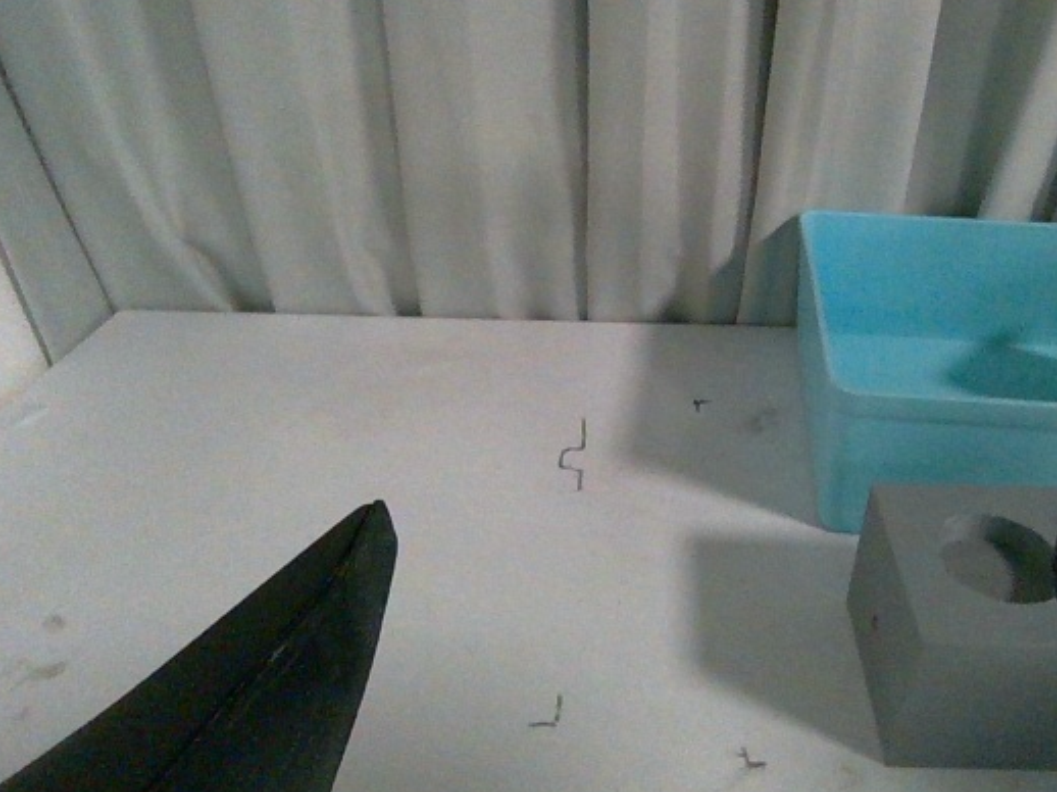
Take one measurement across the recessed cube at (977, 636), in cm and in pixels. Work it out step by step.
Real span: about 11.6 cm
Edge pixels: (977, 488), (977, 766)
Span in pixels = 766 - 488 = 278 px
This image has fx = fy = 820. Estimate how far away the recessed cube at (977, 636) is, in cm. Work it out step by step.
Depth = focal length * real span / span in pixels = 820 * 11.6 / 278 = 34.2 cm
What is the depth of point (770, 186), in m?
0.578
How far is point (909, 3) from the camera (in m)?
0.512
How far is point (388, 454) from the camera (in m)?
0.516
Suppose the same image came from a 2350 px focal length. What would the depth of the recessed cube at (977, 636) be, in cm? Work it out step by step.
Depth = focal length * real span / span in pixels = 2350 * 11.6 / 278 = 98.1 cm
